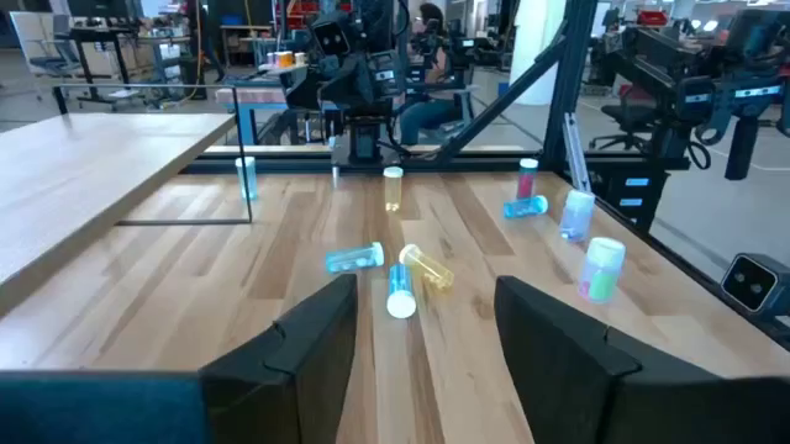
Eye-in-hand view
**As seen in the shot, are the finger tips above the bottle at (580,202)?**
No.

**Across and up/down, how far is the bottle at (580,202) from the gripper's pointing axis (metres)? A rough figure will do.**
The sideways and vertical offset from the gripper's axis to the bottle at (580,202) is 0.22 metres right and 0.09 metres down.

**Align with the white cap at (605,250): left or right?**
Hmm, right.

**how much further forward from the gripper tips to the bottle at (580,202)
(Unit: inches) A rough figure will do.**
Close to 15 inches.

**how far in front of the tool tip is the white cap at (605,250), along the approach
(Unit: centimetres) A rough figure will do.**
The white cap at (605,250) is 25 centimetres ahead.

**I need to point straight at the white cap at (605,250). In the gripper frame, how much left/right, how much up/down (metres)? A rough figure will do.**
To line the gripper up with the white cap at (605,250) in its own frame, it should move 0.19 metres right and 0.10 metres down.

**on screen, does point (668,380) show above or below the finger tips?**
Point (668,380) appears below the finger tips in the frame.

